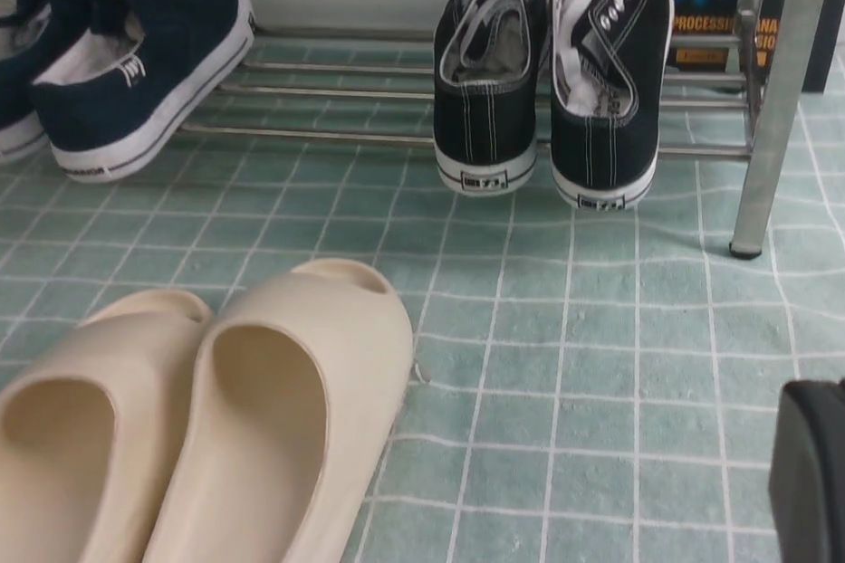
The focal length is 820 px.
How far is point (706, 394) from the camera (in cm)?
49.7
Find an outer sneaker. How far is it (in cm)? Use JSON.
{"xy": [611, 4], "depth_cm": 54.3}
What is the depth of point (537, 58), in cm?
55.6
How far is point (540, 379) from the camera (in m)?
0.515
